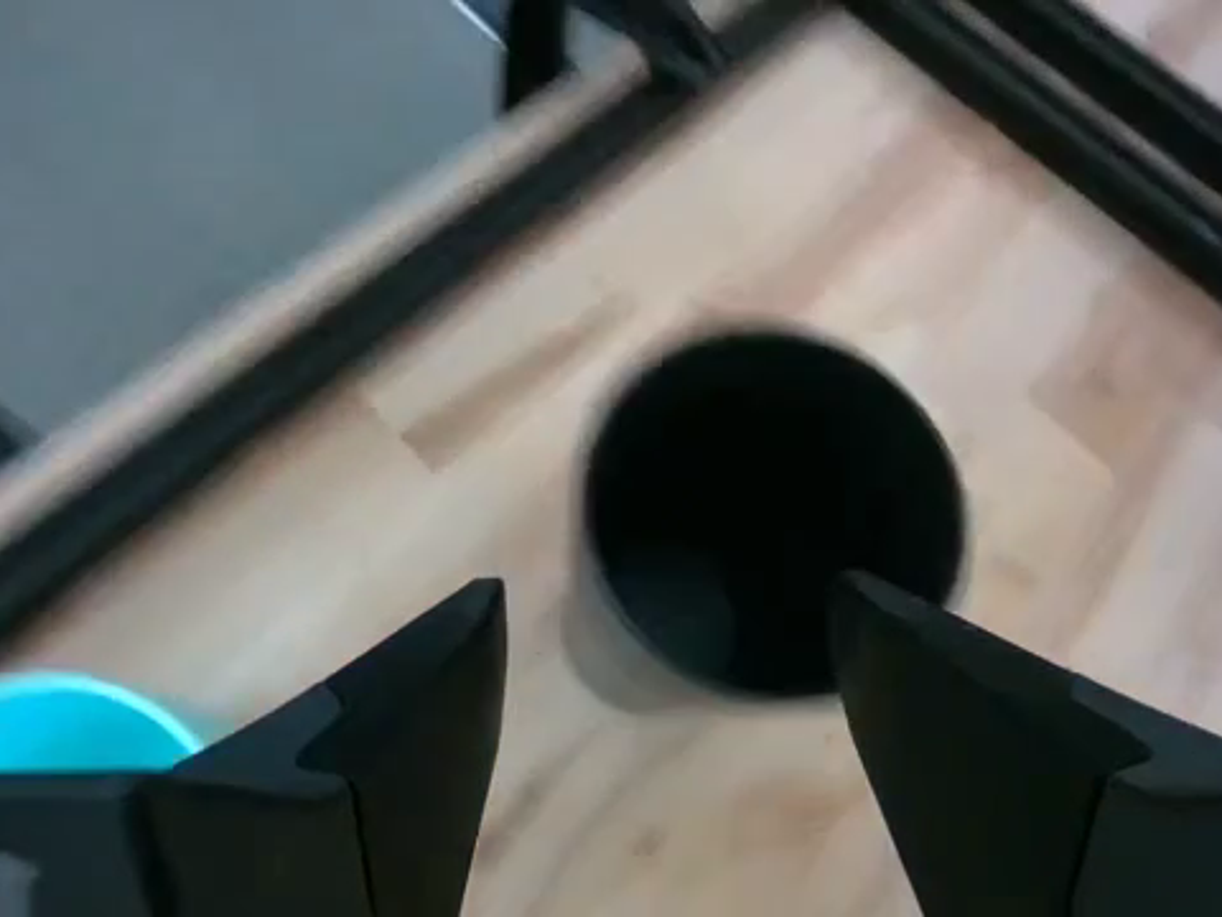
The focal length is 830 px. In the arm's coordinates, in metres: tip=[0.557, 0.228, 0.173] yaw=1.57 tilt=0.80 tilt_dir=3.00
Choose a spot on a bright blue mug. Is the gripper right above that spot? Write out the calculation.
Bright blue mug: at (8, 727)
Spot straight below the gripper: (546, 747)
Error right in the picture ≈ -0.116 m
Error up in the picture ≈ -0.007 m, after correcting for the viewing angle (in raw pixels, the point is above the landing spot)
Picture right, in the arm's axes = (cos(yaw), sin(yaw)) = (cos(1.57), sin(1.57)) = (0.001, 1.000)
Picture up, in the arm's axes = (-sin(yaw), cos(yaw)) = (-1.000, 0.001)
Move = error right × picture right + error up × picture up = -0.116 × (0.001, 1.000) + (-0.007) × (-1.000, 0.001) = (0.007, -0.116) m
Target = tip + move = (0.557, 0.228) + (0.007, -0.116) = (0.564, 0.112) m
Length of the move = √(0.007² + (-0.116)²) = 0.116 m
Lined up (within 0.02 m)? 0.116 ≥ 0.02, so no
